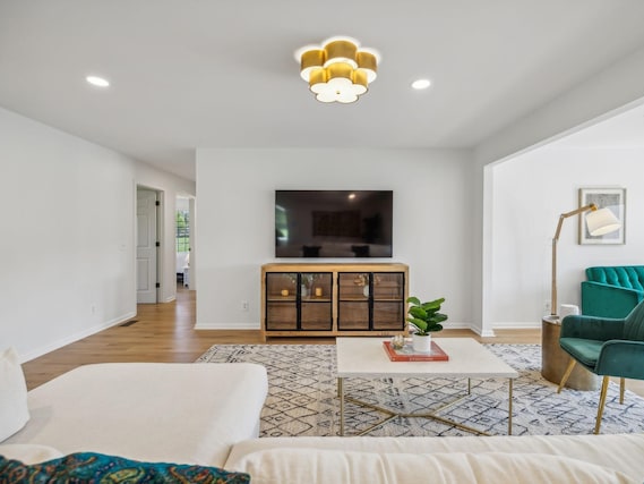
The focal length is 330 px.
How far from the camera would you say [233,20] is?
1749mm

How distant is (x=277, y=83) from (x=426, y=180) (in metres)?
2.55

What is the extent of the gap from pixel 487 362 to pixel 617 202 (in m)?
3.70

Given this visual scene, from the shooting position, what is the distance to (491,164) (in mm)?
3806

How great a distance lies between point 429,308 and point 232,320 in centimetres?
303

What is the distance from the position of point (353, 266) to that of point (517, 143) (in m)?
2.15

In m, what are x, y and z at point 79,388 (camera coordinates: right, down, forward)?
(-1.11, 0.67, 1.56)

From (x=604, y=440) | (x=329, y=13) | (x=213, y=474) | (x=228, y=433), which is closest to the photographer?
(x=213, y=474)

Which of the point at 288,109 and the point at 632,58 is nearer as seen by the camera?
the point at 632,58

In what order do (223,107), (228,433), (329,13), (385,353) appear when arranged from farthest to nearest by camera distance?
(223,107), (385,353), (329,13), (228,433)

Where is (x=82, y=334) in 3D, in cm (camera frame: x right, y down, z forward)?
(-286, 111, 405)

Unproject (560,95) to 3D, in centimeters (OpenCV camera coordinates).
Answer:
(189, -116, 253)

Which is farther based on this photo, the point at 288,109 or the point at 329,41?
the point at 288,109

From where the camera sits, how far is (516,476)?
2.28 feet

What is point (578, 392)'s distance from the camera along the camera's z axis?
2.46m

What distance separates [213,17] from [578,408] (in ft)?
11.0

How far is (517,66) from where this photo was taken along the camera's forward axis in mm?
2124

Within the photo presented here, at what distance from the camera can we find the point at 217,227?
438 centimetres

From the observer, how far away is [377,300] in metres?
3.94

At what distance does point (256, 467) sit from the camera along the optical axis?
2.40ft

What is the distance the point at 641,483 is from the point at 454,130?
338cm

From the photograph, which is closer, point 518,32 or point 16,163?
point 518,32

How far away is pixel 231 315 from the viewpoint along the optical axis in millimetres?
4381
